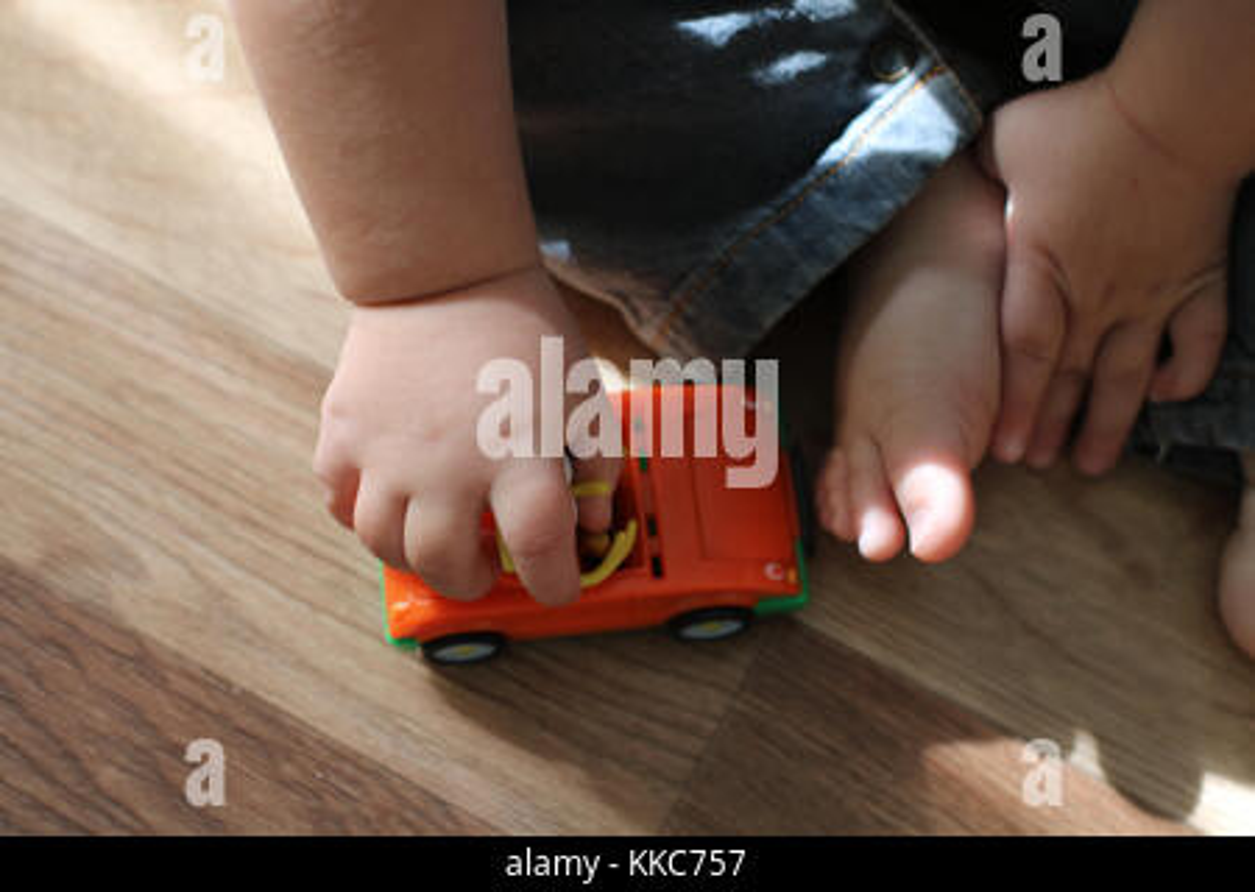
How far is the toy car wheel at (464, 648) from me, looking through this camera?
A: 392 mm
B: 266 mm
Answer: A
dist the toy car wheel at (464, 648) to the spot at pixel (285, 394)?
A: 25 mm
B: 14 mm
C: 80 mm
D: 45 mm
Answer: C
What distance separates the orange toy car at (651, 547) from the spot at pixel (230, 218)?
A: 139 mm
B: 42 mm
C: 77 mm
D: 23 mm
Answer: A
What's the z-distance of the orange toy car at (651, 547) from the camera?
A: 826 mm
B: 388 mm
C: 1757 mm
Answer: B
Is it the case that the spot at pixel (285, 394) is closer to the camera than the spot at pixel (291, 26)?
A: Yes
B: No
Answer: B
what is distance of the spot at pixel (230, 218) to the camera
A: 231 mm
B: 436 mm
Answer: B
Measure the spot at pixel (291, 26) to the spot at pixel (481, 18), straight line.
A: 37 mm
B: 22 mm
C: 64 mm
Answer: A
